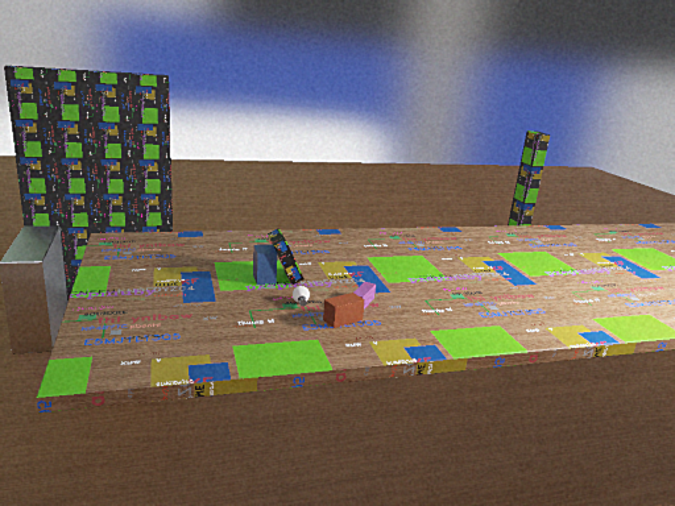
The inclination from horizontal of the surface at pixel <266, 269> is 90°.
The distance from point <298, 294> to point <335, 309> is 0.112 metres.
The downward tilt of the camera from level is 21°.
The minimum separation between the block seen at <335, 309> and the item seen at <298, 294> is 0.048 metres.
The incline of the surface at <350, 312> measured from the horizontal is 90°.
